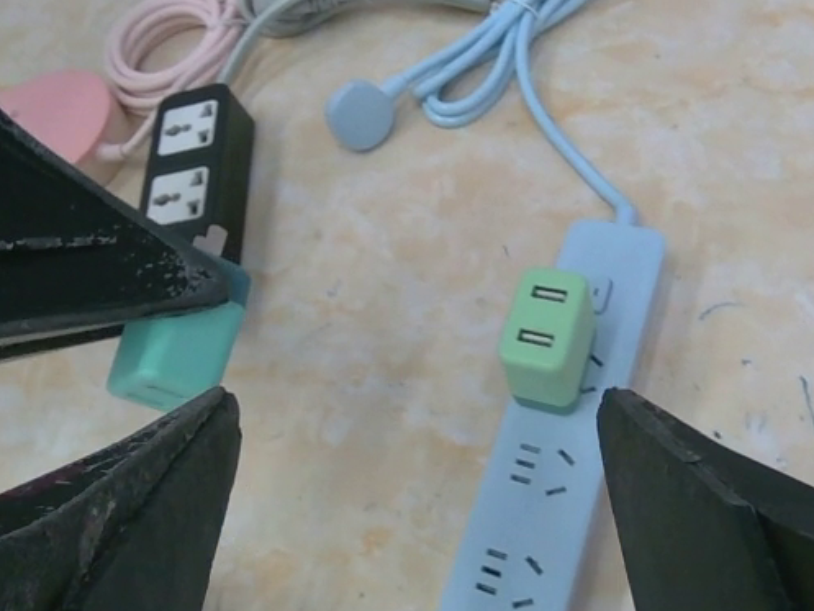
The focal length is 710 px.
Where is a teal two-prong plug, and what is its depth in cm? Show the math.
Location: (551, 325)
Endpoints: (530, 405), (564, 270)
Span in pixels = √((564 − 530)² + (405 − 270)²) = 139 px
Real span ≈ 5.3 cm
Depth = focal length × real span / span in pixels = 710 × 5.3 / 139 = 27.1 cm
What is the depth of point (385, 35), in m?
0.457
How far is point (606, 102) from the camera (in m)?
0.386
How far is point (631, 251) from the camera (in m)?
0.307
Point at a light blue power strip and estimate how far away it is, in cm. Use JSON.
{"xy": [506, 597], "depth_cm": 25.3}
